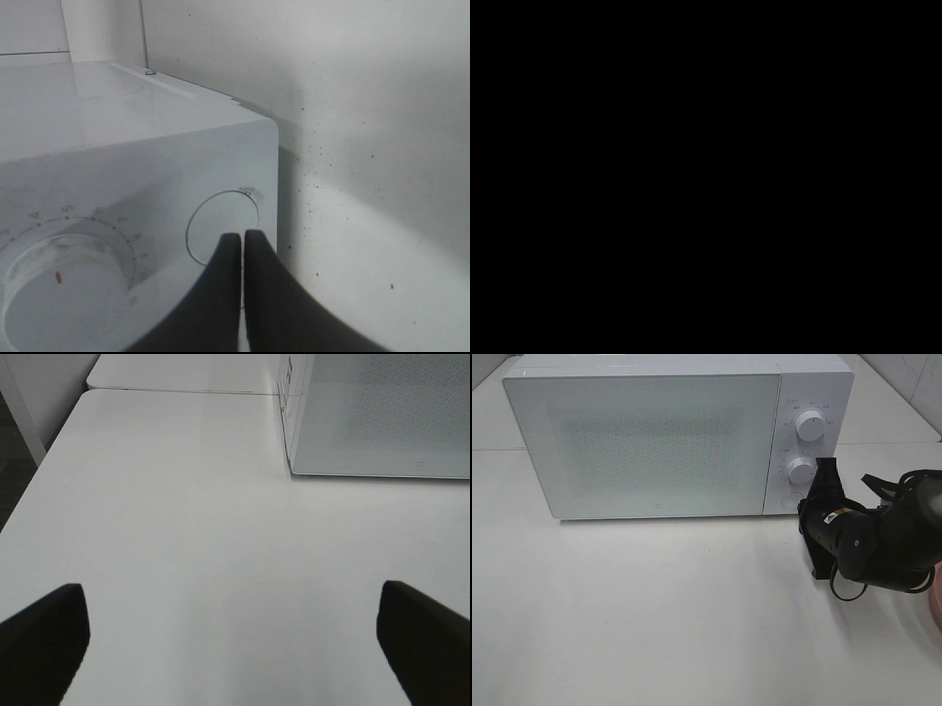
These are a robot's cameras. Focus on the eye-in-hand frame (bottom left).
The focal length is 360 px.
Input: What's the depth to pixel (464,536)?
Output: I'd estimate 42.2 cm.
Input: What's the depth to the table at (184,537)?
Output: I'd estimate 42.3 cm.
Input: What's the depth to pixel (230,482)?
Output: I'd estimate 49.1 cm.
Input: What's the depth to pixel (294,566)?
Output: I'd estimate 39.8 cm.
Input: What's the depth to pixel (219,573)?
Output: I'd estimate 39.0 cm.
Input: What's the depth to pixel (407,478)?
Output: I'd estimate 49.2 cm.
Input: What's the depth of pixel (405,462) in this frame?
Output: 46.3 cm, roughly.
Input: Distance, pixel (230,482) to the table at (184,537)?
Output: They're about 11.2 cm apart.
